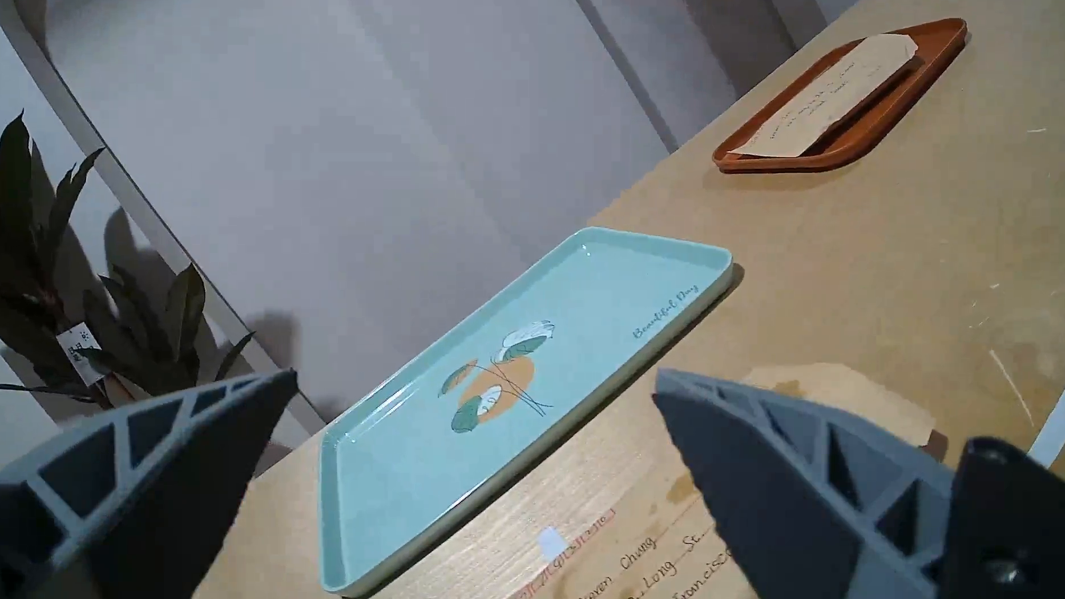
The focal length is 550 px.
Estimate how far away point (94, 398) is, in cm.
114.1
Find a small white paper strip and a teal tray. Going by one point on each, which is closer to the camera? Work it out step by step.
Small white paper strip: at (79, 337), depth ≈ 108.3 cm
Teal tray: at (444, 435), depth ≈ 41.3 cm
Compare the depths: 41.3 < 108.3
Closer to the camera: teal tray
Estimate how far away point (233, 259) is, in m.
1.530
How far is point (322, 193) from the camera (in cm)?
158.3
